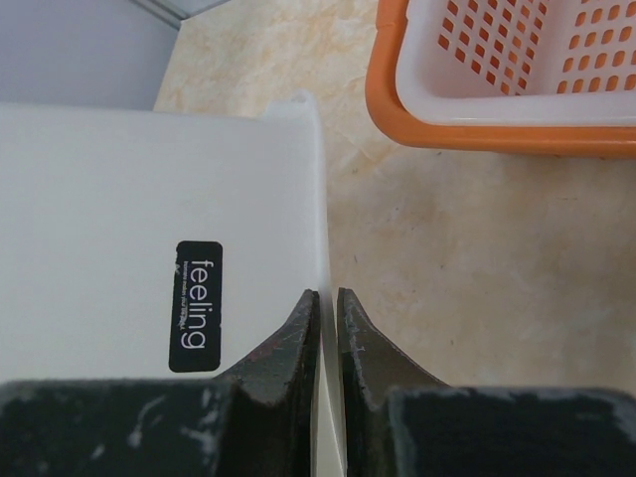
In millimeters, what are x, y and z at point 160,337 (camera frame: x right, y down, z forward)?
(-55, 35, 154)

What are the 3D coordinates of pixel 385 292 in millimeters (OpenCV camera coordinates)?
(53, 43, 338)

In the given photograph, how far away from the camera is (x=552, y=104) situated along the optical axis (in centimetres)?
16.5

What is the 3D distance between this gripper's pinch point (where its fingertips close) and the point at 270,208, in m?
0.05

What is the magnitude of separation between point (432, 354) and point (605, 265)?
0.404 feet

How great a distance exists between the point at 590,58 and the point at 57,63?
800 mm

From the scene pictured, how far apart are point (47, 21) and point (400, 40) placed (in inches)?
28.72

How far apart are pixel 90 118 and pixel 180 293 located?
9.0cm

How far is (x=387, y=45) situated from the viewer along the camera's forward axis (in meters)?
0.25

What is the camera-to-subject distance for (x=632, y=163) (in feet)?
0.78

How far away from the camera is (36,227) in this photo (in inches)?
6.66

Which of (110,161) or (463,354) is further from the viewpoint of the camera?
(463,354)

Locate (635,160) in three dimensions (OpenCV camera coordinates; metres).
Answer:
(0.183, -0.045, 0.235)

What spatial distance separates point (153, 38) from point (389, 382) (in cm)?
92.4

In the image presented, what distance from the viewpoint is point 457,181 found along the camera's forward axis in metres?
0.32

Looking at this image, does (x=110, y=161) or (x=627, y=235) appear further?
(x=627, y=235)

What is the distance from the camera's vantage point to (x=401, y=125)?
22.6 centimetres

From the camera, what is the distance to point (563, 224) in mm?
256

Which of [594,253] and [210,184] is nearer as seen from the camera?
[210,184]

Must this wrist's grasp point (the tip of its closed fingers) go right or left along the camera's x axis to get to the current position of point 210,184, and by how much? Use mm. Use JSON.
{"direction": "left", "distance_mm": 48}

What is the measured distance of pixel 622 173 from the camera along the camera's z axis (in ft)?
0.78

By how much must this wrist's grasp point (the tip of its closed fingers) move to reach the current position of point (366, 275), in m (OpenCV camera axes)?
(0.035, 0.009, 0.206)

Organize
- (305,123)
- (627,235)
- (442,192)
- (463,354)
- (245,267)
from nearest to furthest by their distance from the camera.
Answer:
1. (245,267)
2. (305,123)
3. (627,235)
4. (463,354)
5. (442,192)

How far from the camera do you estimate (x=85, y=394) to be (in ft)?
0.12

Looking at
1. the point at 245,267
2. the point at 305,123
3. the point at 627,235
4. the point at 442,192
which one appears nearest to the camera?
the point at 245,267

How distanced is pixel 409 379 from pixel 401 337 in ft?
0.83

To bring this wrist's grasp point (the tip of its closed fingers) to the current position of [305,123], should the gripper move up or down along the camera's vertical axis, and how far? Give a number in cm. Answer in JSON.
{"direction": "up", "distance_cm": 7.1}
